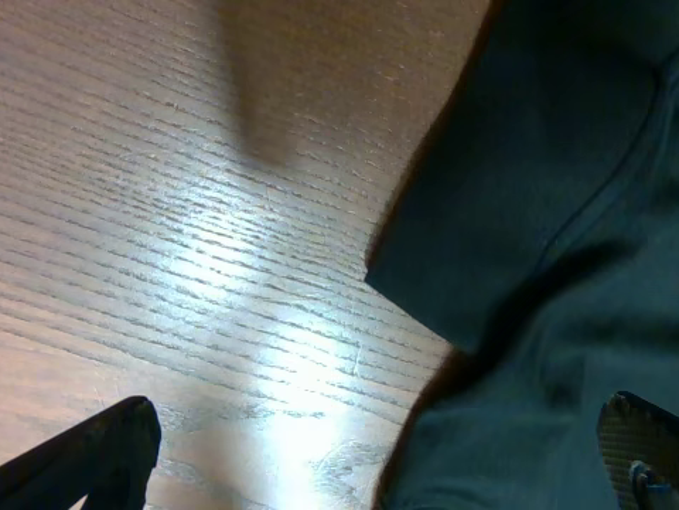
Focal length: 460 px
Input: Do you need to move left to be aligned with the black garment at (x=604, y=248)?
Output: No
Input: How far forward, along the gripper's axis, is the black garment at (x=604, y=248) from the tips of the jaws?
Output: 0.101 metres
